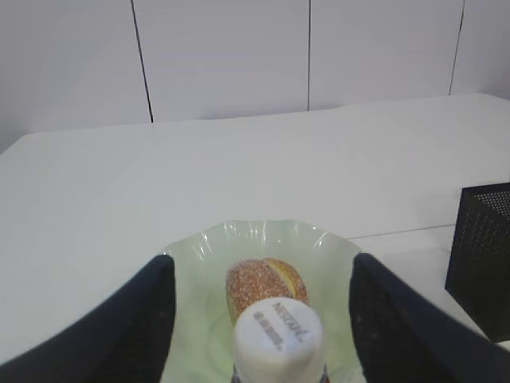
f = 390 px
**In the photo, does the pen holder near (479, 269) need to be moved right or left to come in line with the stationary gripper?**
left

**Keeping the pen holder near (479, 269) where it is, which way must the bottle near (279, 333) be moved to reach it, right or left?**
right

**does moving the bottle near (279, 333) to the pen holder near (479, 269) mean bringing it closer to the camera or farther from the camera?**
farther

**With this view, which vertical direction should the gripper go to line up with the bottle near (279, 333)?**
down

